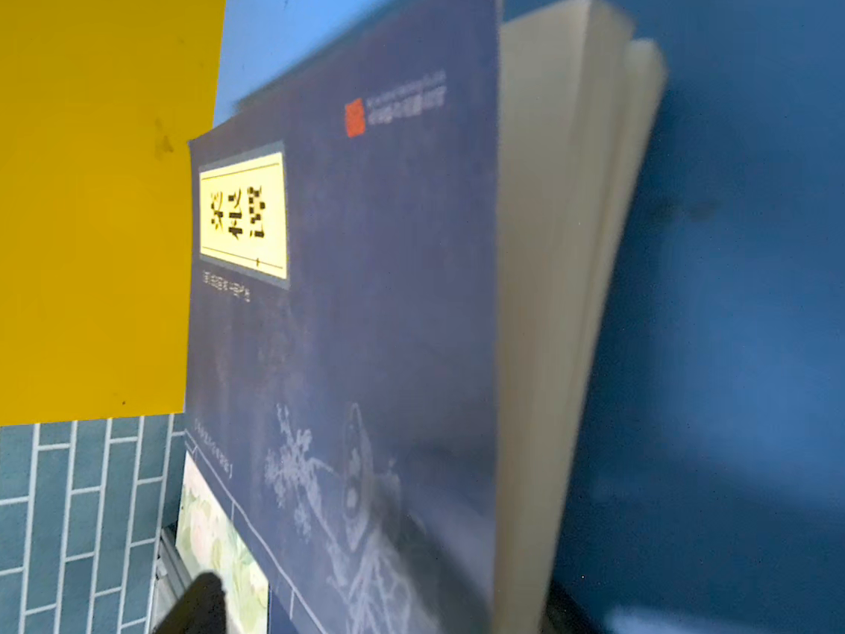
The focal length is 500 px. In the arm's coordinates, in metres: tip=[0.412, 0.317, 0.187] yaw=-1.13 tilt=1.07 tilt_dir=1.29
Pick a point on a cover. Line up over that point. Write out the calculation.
Cover: pixel (356, 344)
Where the gripper would land: (364, 596)
Gap right in the image ≈ 0.002 m
Gap up in the image ≈ 0.043 m
Image right, in the arm's axes = (cos(yaw), sin(yaw)) = (cos(-1.13), sin(-1.13)) = (0.427, -0.904)
Image up, in the arm's axes = (-sin(yaw), cos(yaw)) = (0.904, 0.427)
Move = gap right * image right + gap up * image up = 0.002 * (0.427, -0.904) + 0.043 * (0.904, 0.427) = (0.040, 0.017) m
Target = tip + move = (0.412, 0.317) + (0.040, 0.017) = (0.452, 0.334) m
Length of the move = sqrt(0.040^2 + 0.017^2) = 0.043 m
Already lined up (within 0.02 m)? 0.043 >= 0.02, so no
